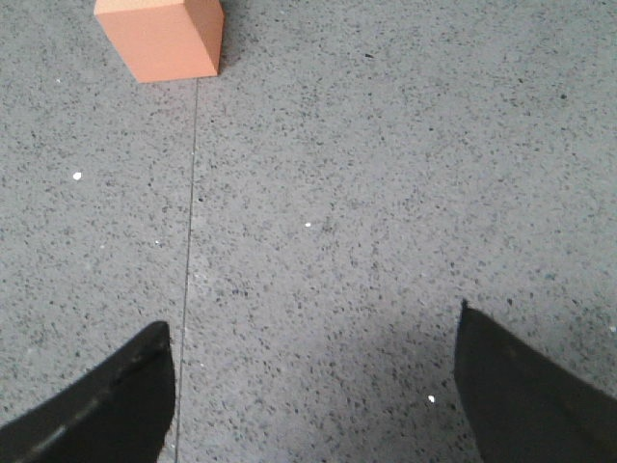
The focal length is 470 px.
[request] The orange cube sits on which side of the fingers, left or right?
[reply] left
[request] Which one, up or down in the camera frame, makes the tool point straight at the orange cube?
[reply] up
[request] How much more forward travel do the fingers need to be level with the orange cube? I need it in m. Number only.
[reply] 0.235
